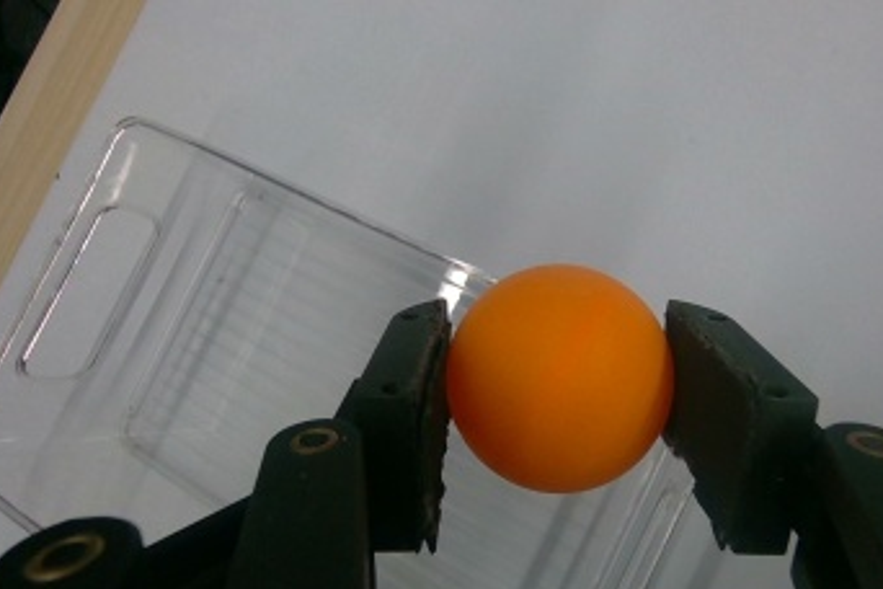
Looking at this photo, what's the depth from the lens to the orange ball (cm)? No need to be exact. 8cm
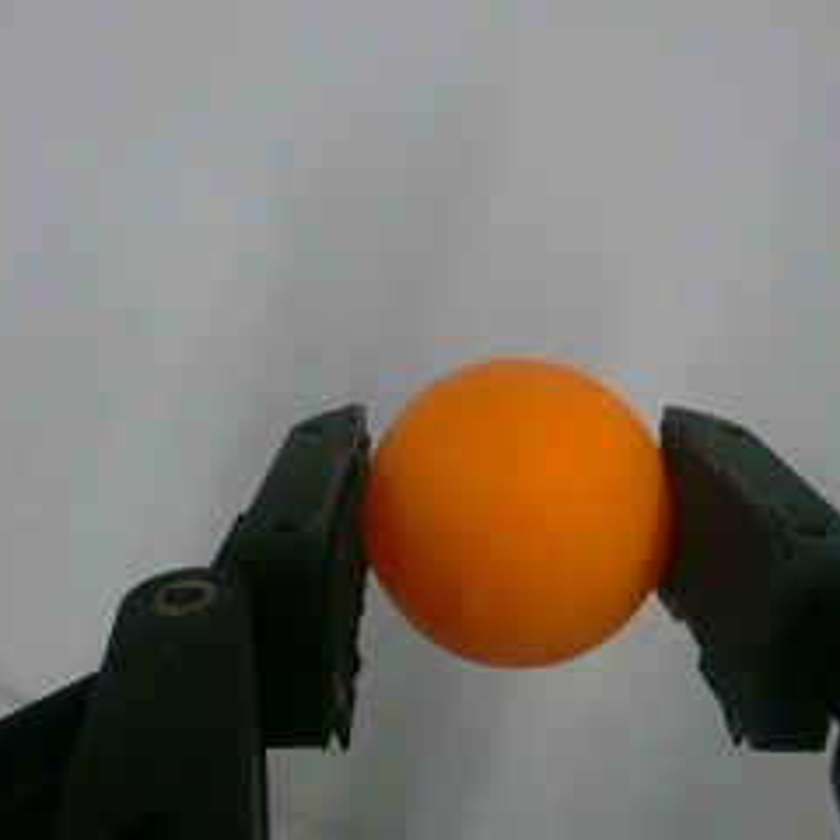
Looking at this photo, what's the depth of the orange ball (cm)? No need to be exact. 8cm
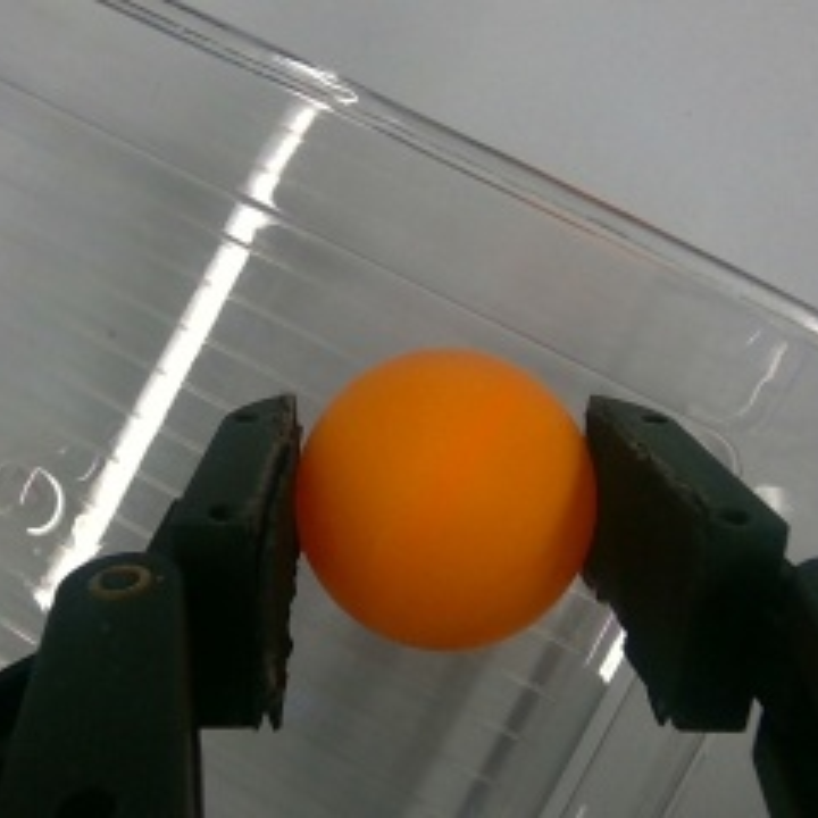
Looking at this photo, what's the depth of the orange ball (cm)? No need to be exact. 8cm
